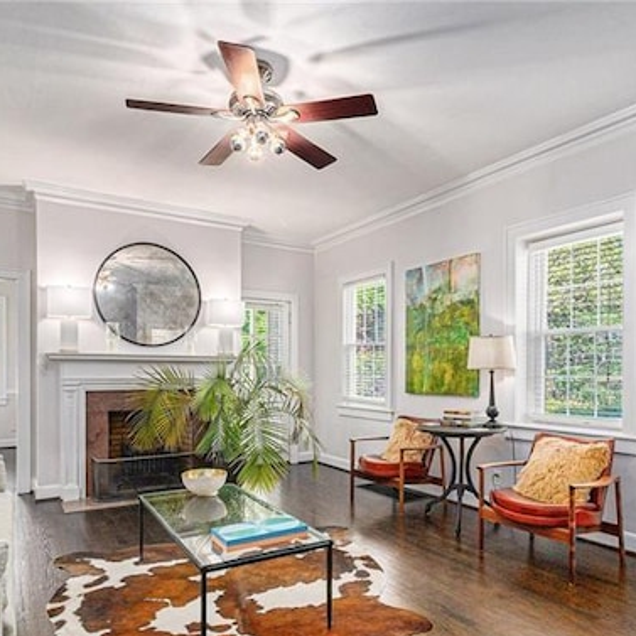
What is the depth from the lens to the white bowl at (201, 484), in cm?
311.4
